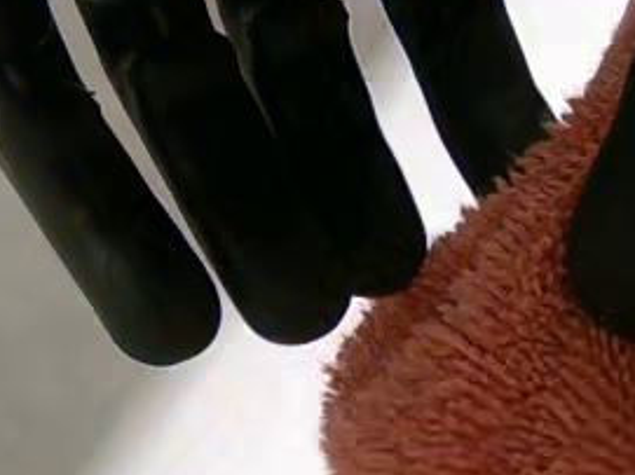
Q1. Say how far point 120,424 is from point 19,375. Measure in centimeters.
A1. Roughly 6.4 cm.

Q2. I'm trying to tell which is farther from the camera, point 256,354 or point 50,324.
A2. Point 50,324.

Q3. Depth of point 15,305 from the viewer (centimeters)?
A3. Roughly 53.9 cm.

Q4. Point 120,424 vs point 575,15: how much deeper into the scene is the first (centimeters)?
A4. Roughly 10.6 cm.

